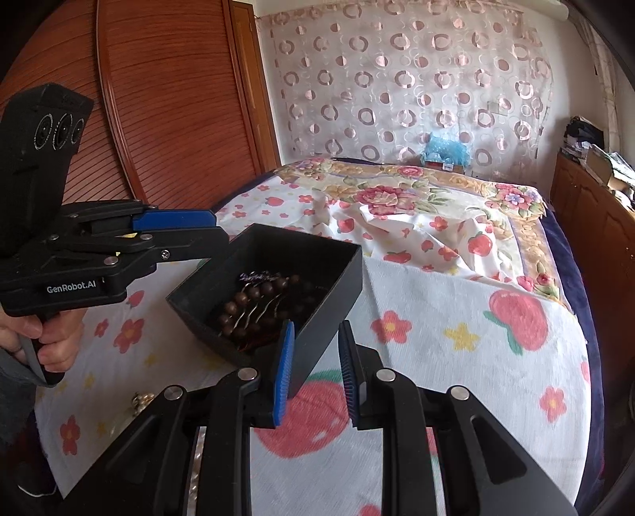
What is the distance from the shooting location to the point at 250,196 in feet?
3.273

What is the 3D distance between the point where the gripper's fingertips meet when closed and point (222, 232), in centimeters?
7.9

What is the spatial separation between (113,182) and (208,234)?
0.882m

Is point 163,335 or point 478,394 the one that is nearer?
point 478,394

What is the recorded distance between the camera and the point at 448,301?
211mm

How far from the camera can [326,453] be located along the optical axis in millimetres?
130

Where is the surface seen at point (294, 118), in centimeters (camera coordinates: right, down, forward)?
(-19.1, -133.8, 189.3)

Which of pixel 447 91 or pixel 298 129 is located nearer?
pixel 447 91

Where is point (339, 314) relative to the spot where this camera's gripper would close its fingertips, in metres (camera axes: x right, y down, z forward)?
(0.018, 0.001, 0.069)

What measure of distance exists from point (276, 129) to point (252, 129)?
1053 mm

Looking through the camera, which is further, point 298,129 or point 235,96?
point 298,129

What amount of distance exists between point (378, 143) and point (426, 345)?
1.952 meters

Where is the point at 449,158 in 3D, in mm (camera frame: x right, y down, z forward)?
(955, -784, 1431)

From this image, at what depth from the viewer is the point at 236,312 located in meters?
0.219

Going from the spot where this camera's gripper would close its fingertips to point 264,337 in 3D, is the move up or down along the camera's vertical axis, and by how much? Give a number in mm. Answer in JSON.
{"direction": "down", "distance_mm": 21}

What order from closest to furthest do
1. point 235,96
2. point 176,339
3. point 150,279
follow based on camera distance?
point 176,339 → point 150,279 → point 235,96

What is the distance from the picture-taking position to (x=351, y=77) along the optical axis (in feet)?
4.798

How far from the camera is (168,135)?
0.743m

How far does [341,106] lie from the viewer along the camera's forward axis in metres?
1.663

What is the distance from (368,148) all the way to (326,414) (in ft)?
6.703

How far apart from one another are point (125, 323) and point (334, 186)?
1.047 metres

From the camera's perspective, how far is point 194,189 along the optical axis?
94.5cm

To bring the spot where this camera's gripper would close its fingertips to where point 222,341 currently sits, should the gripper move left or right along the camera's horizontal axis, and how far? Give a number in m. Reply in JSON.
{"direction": "left", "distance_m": 0.063}

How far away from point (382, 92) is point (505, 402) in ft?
6.510

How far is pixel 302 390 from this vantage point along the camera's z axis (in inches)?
6.71

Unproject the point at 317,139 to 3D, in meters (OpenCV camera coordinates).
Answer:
(0.011, -1.141, 1.958)

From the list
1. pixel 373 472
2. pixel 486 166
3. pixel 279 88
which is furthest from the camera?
pixel 279 88
